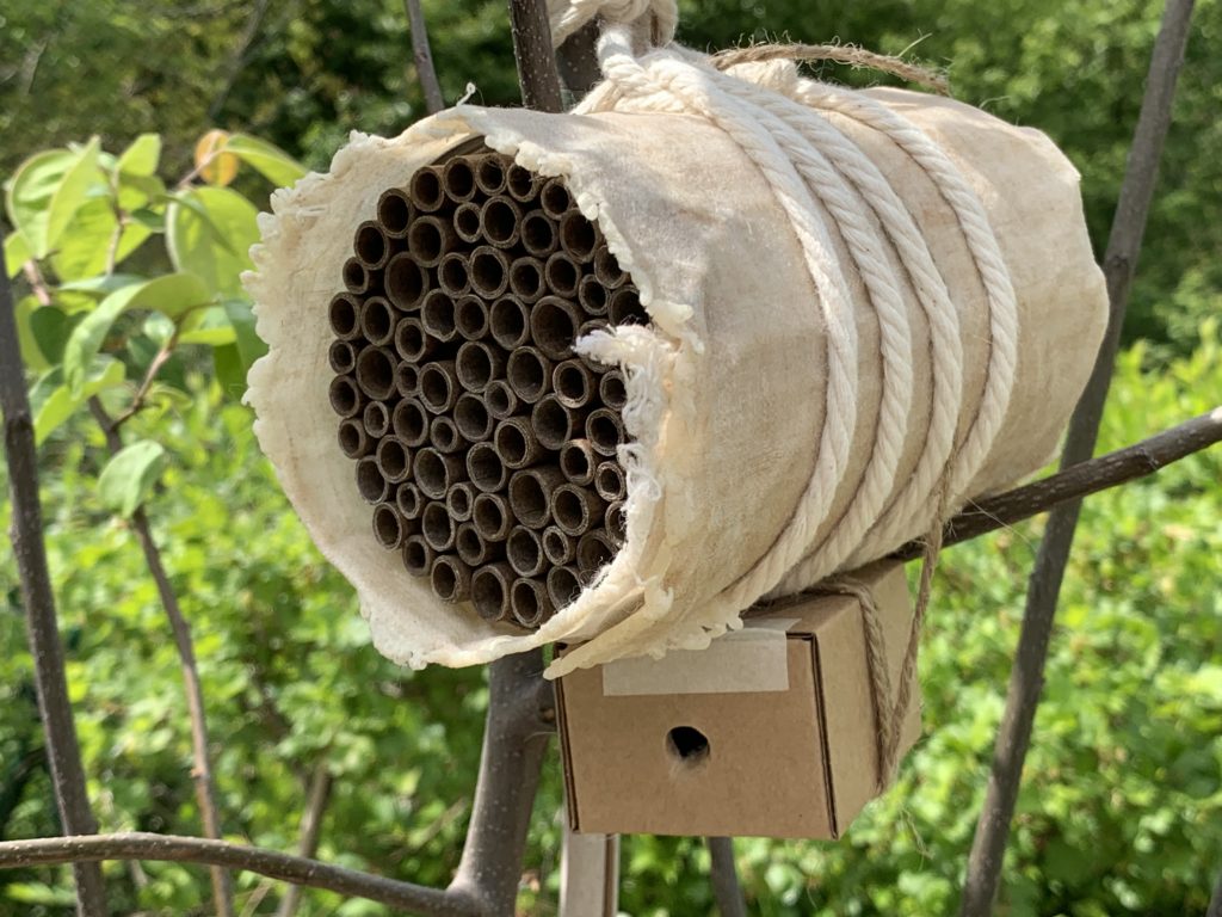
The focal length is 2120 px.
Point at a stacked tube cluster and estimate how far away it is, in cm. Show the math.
Pixel: (482, 386)
Edge pixels: (457, 158), (512, 620)
Apparent size = √((512 − 457)² + (620 − 158)²) = 465 px
True size ≈ 10.5 cm
Depth = focal length × true size / apparent size = 2120 × 10.5 / 465 = 47.9 cm
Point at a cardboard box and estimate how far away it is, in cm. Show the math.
Pixel: (739, 726)
Edge pixels: (567, 787), (900, 665)
Apparent size = √((900 − 567)² + (787 − 665)²) = 355 px
True size ≈ 8.4 cm
Depth = focal length × true size / apparent size = 2120 × 8.4 / 355 = 50.2 cm
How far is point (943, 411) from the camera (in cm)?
48.9
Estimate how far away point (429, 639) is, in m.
0.480
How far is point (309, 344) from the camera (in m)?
0.505
